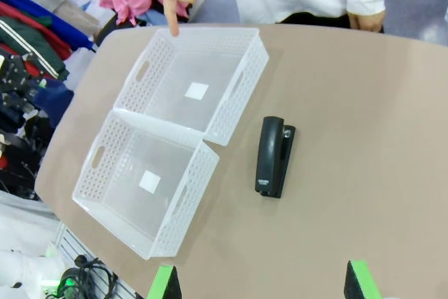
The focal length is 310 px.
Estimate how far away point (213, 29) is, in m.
0.556
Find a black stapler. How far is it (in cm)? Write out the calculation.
Position in the image: (277, 136)
Edges: (265, 196), (280, 118)
Size in pixels = √((280 - 265)² + (196 - 118)²) = 79 px
Actual size ≈ 11.6 cm
Depth = focal length · actual size / size in pixels = 310 · 11.6 / 79 = 45.5 cm
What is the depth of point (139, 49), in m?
0.784
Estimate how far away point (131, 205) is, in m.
0.611
